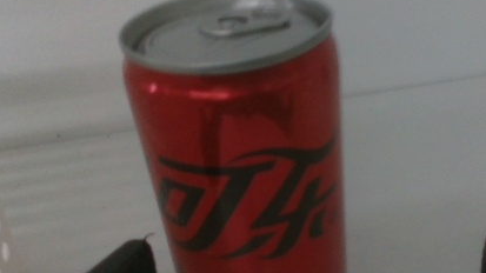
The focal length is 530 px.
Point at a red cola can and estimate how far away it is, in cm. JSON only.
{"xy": [235, 173], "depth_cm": 12.8}
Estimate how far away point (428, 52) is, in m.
0.421
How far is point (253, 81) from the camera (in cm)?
12.3
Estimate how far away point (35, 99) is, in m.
0.375
